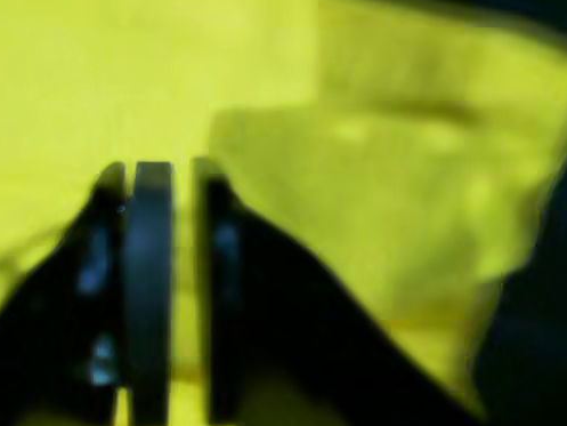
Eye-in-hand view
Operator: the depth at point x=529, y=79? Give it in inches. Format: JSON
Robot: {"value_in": 7.5}
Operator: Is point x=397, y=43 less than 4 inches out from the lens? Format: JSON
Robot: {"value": false}
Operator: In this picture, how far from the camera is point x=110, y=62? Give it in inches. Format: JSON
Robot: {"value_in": 7.2}
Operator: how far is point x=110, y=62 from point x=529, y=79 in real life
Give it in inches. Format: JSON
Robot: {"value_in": 4.8}
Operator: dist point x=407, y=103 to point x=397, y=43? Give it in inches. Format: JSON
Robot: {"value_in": 0.7}
